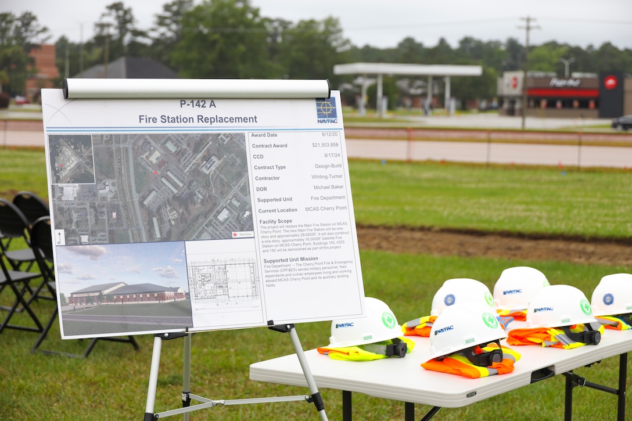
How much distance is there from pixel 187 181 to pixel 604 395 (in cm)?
395

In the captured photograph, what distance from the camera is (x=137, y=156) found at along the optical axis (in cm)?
335

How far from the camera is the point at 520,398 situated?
18.5 feet

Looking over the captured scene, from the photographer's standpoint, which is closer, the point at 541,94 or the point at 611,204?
the point at 611,204

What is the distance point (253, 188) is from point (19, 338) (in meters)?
4.37

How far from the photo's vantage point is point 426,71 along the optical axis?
253 ft

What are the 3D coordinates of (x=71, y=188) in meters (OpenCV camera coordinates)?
(-1.06, -0.10, 3.23)

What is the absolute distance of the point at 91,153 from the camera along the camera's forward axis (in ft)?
10.7

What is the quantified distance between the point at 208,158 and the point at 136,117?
0.38 m

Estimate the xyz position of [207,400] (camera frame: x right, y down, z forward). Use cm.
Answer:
(-53, 93, 361)

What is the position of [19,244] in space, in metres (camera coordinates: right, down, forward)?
(-4.75, 0.54, 11.88)

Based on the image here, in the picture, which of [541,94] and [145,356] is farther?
[541,94]

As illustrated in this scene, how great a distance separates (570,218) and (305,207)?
1116 cm

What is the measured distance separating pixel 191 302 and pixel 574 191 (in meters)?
16.1

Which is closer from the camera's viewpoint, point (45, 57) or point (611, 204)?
point (611, 204)

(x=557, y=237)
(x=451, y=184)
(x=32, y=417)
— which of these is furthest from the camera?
(x=451, y=184)

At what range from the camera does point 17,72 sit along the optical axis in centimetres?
6231

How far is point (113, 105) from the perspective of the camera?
336cm

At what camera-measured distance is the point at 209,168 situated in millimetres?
3461

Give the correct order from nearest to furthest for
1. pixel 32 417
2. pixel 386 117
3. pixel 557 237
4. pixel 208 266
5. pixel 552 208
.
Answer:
pixel 208 266
pixel 32 417
pixel 557 237
pixel 552 208
pixel 386 117

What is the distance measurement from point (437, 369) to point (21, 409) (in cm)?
319

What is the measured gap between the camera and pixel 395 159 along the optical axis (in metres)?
28.2

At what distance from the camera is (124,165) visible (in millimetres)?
3330
